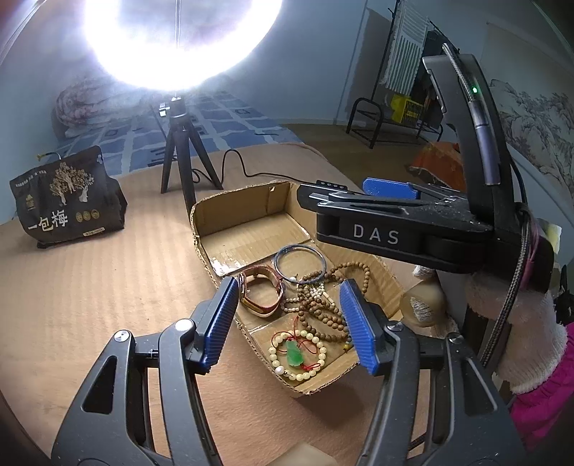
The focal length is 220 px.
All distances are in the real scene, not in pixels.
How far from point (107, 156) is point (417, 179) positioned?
178.3 cm

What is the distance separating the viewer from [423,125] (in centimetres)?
190.5

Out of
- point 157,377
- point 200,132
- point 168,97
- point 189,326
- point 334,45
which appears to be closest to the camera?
point 189,326

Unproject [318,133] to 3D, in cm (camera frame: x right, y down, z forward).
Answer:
(25.5, -76.9, 170.5)

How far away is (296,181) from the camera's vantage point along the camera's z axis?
1.546 feet

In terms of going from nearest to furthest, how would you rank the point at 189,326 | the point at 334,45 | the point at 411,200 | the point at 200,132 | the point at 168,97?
the point at 189,326 → the point at 411,200 → the point at 168,97 → the point at 200,132 → the point at 334,45

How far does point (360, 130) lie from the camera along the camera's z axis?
193.8 cm

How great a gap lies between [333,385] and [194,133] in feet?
1.276

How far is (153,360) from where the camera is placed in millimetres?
60

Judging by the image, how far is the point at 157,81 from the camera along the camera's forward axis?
0.673ft

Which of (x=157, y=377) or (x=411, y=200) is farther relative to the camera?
(x=157, y=377)

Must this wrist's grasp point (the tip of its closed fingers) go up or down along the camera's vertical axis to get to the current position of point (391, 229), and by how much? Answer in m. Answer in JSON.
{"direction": "up", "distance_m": 0.033}

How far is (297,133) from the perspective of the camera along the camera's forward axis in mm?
1633

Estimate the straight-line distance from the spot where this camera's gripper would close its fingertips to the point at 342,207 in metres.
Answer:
0.062

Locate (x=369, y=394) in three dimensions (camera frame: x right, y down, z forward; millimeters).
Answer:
(93, 191, 184)

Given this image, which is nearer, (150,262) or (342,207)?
(342,207)

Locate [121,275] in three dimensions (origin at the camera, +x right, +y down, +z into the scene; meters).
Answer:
(-0.231, 0.069, 0.238)

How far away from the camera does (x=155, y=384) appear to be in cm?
15.5

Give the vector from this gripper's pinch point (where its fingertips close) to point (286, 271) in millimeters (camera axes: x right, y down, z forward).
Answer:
(-2, 26, 160)

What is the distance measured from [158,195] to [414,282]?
1.600 ft

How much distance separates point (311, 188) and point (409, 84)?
217.1cm

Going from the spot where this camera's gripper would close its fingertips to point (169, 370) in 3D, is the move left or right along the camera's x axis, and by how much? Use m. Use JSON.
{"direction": "left", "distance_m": 0.036}

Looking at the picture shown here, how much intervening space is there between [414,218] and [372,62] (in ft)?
7.792

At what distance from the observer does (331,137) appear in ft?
5.493

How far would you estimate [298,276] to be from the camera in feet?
0.949

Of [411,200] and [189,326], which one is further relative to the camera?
[411,200]

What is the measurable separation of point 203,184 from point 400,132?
2.646 meters
